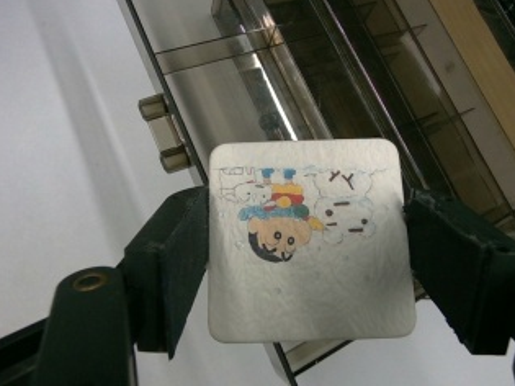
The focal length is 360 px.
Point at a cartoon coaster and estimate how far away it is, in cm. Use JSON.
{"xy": [309, 280], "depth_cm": 8.9}
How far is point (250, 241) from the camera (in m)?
0.091
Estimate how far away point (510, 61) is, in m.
0.202
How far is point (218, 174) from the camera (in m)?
0.094
